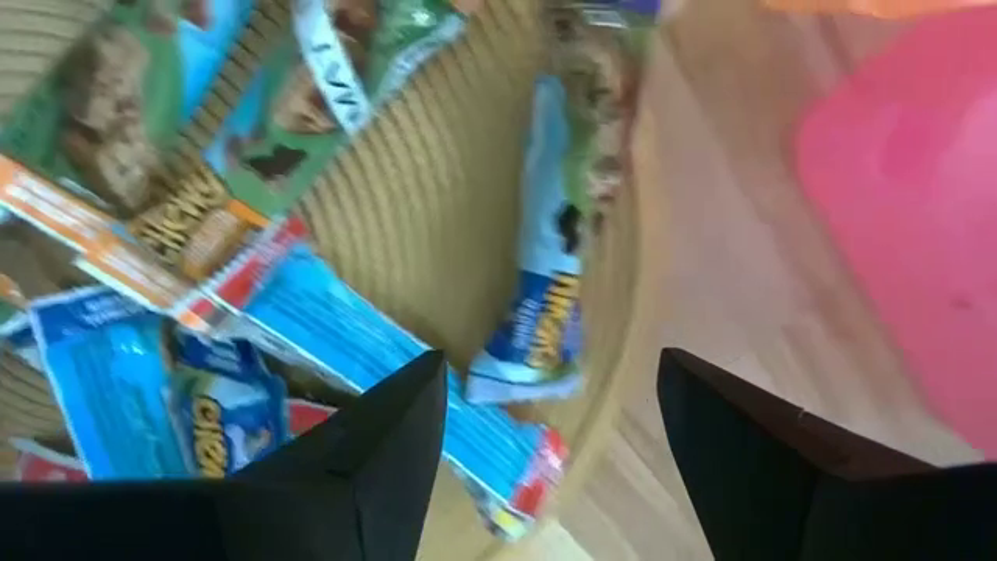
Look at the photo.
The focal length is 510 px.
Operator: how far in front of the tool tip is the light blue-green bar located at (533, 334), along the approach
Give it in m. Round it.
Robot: 0.05
